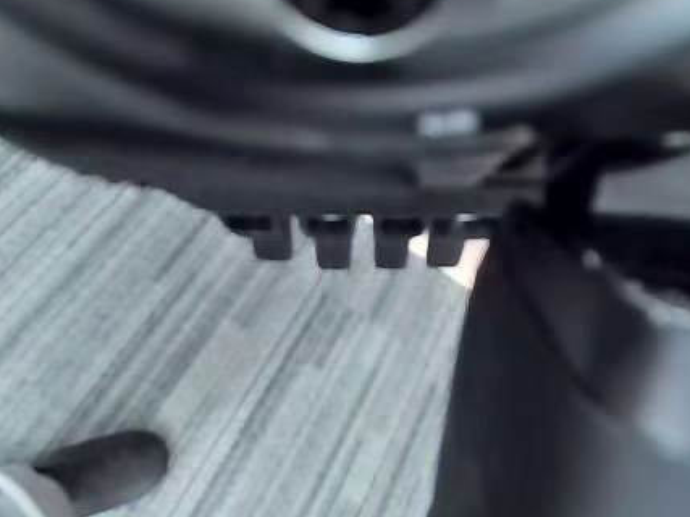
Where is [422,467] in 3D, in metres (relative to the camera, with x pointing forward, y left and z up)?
(0.516, -0.084, -0.231)

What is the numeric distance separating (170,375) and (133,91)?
470 millimetres

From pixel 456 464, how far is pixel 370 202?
0.042m

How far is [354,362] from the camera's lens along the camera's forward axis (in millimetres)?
531

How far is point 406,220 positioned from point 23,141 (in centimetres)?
6.0

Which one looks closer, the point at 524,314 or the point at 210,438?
the point at 524,314

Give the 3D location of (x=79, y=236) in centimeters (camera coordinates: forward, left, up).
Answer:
(49.0, 26.3, 2.0)

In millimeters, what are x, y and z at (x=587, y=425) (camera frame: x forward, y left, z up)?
(47, -25, -17)

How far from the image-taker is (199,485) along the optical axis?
1.493ft

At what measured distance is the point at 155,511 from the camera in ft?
1.444

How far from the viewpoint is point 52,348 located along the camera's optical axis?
455mm

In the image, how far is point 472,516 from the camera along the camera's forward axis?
66 mm

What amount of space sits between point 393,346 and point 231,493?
0.728 ft

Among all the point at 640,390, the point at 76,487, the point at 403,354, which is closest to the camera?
the point at 640,390

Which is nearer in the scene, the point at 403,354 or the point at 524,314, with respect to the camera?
the point at 524,314

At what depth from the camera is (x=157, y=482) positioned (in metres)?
0.446

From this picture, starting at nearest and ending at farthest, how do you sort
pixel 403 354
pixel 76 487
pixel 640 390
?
pixel 640 390 → pixel 76 487 → pixel 403 354

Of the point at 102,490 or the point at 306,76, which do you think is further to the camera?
the point at 102,490

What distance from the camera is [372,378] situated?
0.531 metres

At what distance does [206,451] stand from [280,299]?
0.165 metres

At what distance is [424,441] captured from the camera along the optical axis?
1.724 feet

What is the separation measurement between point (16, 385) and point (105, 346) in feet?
0.246

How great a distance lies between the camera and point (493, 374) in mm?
63
